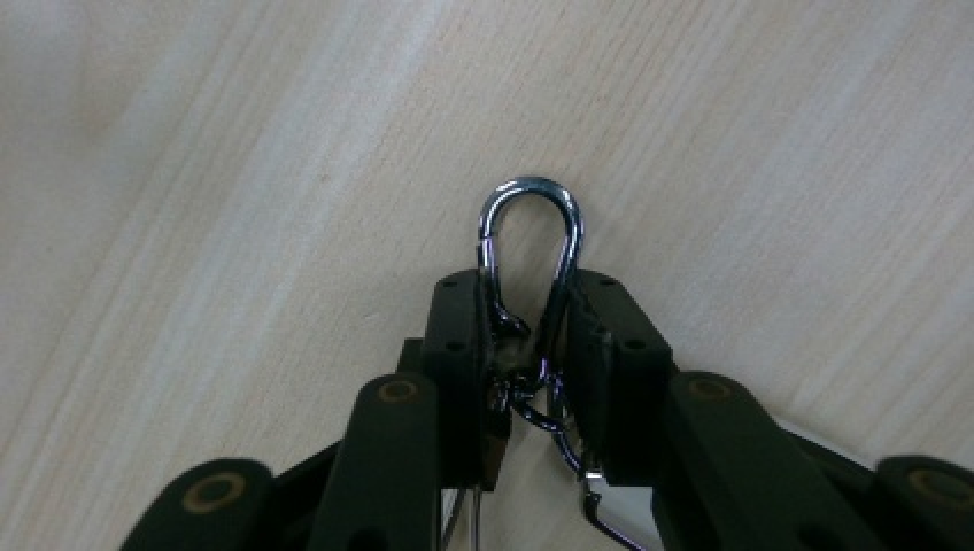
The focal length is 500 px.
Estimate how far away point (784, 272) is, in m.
0.11
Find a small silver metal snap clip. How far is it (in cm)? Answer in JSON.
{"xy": [529, 260], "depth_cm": 11.1}
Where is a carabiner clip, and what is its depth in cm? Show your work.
Position in the image: (529, 216)
Opposite edges: (530, 177), (530, 421)
Size in pixels = 421 - 177 = 244 px
Actual size ≈ 5.0 cm
Depth = focal length * actual size / size in pixels = 500 * 5.0 / 244 = 10.2 cm
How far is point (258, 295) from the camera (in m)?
0.11
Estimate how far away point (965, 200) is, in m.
0.11
